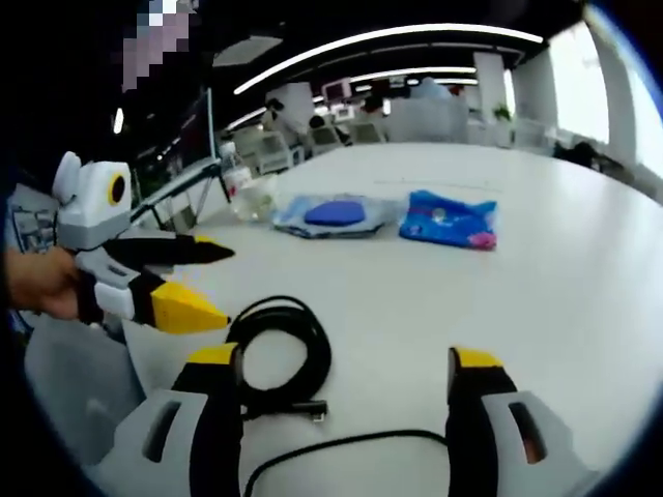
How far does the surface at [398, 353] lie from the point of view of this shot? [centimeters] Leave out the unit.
15.4

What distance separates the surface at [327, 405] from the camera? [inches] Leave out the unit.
5.1

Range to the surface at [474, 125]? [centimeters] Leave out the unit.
204.9

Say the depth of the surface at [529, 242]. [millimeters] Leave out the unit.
215

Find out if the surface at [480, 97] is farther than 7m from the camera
No.

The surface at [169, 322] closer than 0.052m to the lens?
No.

